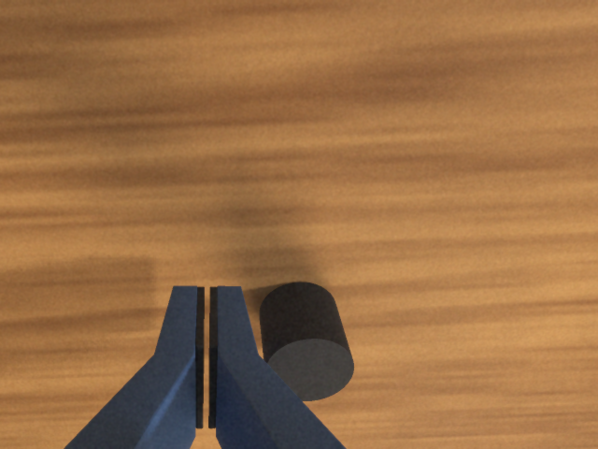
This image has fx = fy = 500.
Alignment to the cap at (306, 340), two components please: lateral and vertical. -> right 0.8in, then down 0.1in
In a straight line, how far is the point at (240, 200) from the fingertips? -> 1.1in
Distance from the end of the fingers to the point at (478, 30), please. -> 3.0in
